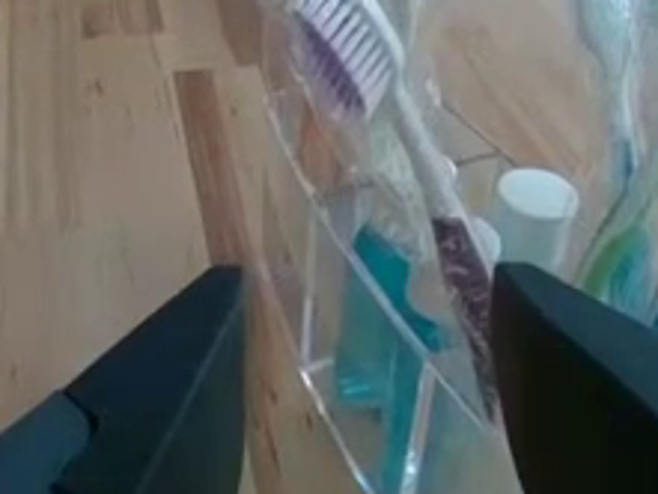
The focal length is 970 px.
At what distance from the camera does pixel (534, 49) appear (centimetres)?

51.7

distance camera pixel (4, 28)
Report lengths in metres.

0.496

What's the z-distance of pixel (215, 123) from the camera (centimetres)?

44.5

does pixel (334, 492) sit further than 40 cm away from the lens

No.

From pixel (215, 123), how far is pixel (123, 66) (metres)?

0.069

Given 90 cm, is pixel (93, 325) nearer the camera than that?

Yes.

